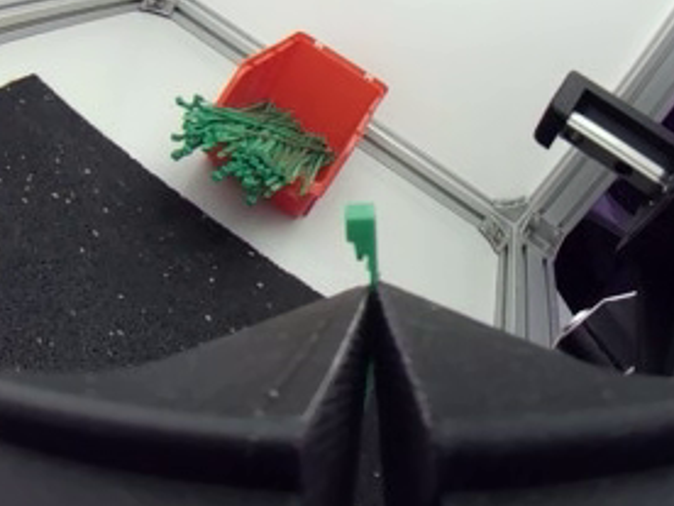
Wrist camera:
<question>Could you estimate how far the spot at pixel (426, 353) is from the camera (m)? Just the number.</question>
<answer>0.066</answer>
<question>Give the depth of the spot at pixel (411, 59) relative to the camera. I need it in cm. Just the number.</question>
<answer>77.8</answer>
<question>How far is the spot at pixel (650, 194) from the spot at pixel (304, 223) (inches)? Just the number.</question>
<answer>18.8</answer>
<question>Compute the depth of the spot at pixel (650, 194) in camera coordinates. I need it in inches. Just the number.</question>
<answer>6.3</answer>
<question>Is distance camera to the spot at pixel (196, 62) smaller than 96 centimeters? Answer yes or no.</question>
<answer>yes</answer>
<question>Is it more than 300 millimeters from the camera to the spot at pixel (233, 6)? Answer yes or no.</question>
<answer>yes</answer>
